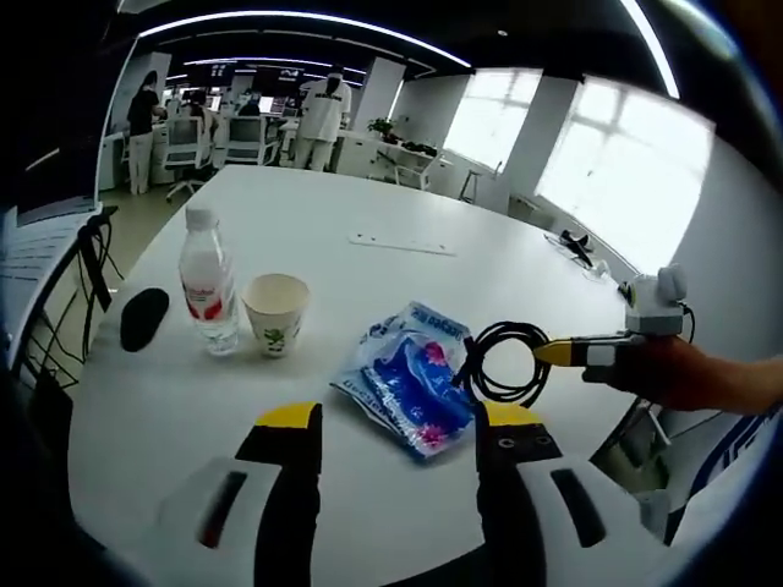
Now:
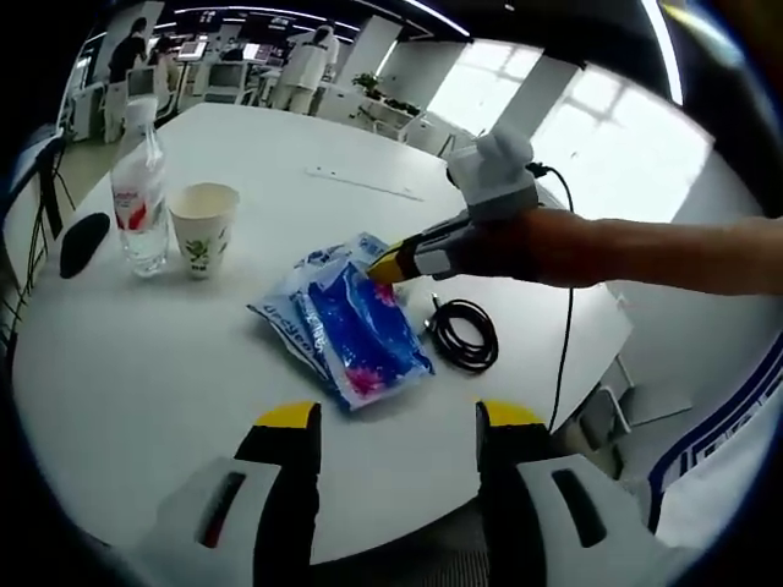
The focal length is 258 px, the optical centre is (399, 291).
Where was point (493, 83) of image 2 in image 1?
[501, 112]
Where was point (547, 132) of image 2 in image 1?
[561, 156]
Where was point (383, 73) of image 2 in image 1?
[395, 115]
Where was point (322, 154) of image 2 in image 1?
[359, 219]
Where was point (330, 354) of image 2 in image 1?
[401, 416]
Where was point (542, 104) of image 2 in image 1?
[551, 127]
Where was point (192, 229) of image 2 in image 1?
[270, 321]
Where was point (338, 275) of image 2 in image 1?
[398, 348]
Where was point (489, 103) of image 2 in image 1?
[502, 134]
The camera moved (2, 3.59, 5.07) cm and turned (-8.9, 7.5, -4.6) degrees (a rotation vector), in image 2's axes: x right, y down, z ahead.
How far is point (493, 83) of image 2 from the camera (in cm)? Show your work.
Match in image 1: (501, 112)
Lens distortion: too large to triangulate
Depth ≈ 265.0 cm
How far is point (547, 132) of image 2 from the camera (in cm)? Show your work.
Match in image 1: (561, 156)
Lens distortion: too large to triangulate
Depth ≈ 213.0 cm
